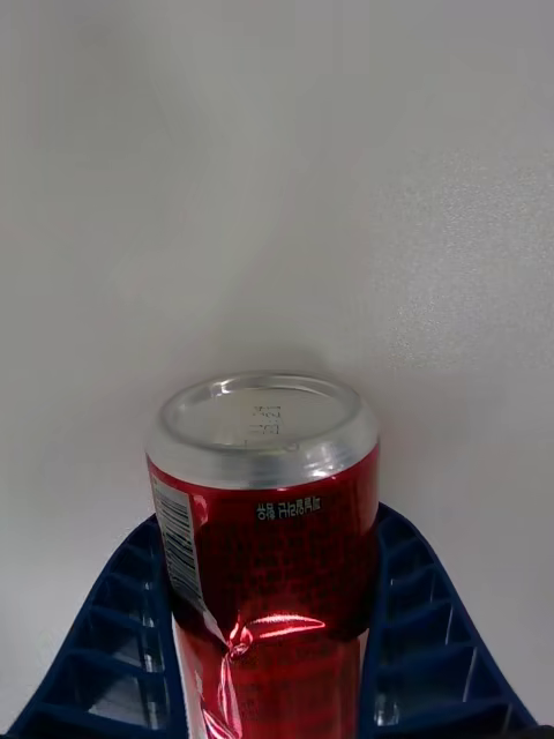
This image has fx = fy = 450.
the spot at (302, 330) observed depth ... 127 millimetres
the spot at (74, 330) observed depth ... 130 millimetres
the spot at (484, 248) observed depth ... 117 millimetres
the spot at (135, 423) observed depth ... 137 millimetres
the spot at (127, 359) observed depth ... 131 millimetres
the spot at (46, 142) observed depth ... 118 millimetres
